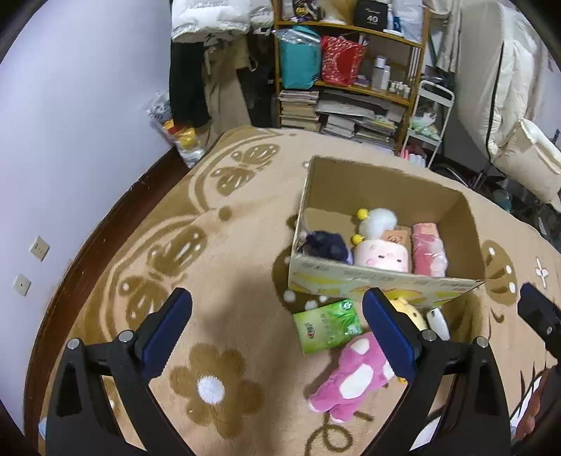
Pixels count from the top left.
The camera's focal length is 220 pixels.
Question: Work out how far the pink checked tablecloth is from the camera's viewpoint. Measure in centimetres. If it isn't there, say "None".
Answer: None

Question: Where in the image do you see the green tissue pack, and how far from the camera (in centimetres)? If it isn't there, say "None".
Answer: (328,326), 22.6 centimeters

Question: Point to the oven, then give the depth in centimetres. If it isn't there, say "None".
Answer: None

Question: What distance is point (155,390) from the camera at? Measure in centimetres.
Answer: approximately 18.6 centimeters

Question: Find a dark purple plush. Give the pixel, then the depth in centimetres. If it isn't there, say "None".
Answer: (328,246), 19.7 centimeters

Question: how far away is the wooden bookshelf from the camera in this shot
Measure in centimetres. If it isn't there, say "None".
Answer: approximately 82.8 centimeters

